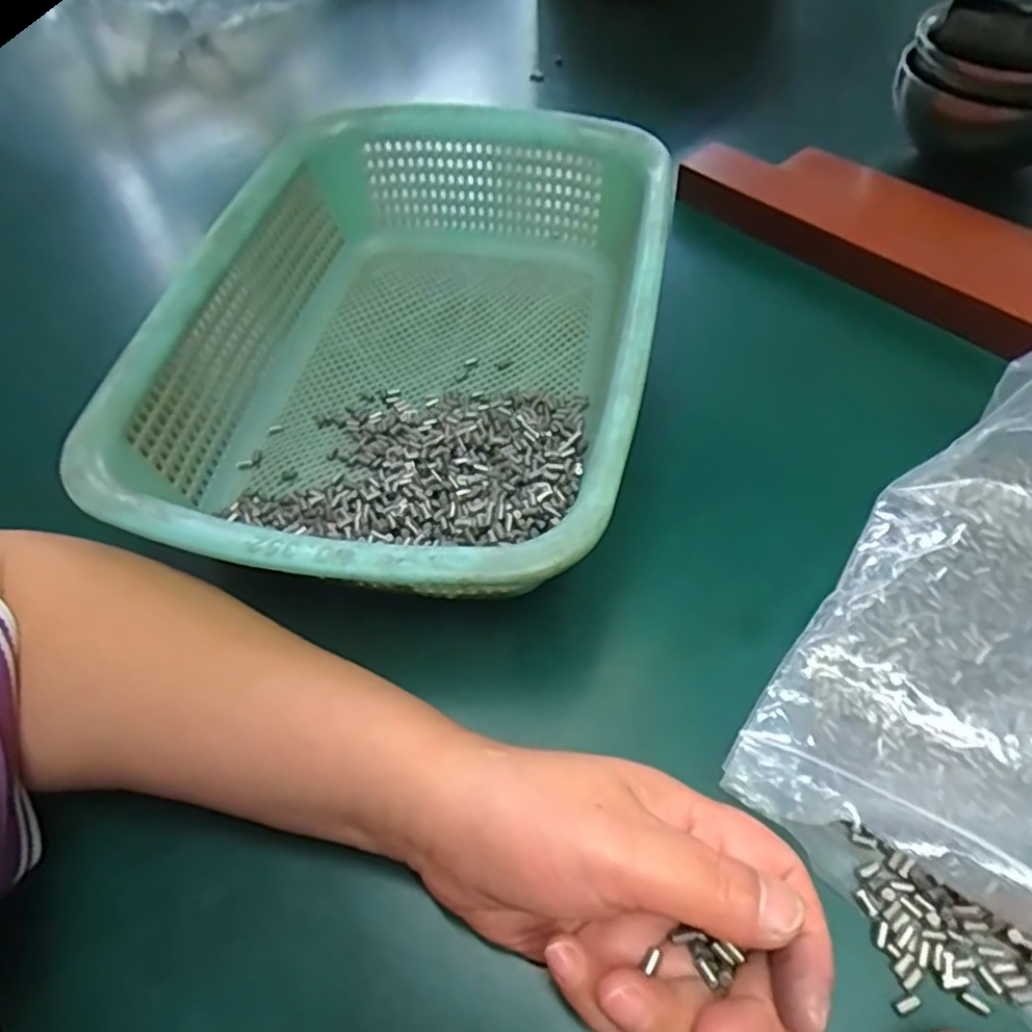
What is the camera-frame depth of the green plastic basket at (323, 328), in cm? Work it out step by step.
Opposite edges: (65, 439), (632, 439)
True span across the view ~ 28.7 cm
Span in the image = 632 - 65 = 567 px
Focal length ~ 680 px
Distance from the camera = focal length * true span / span in the image = 680 * 28.7 / 567 = 34.4 cm
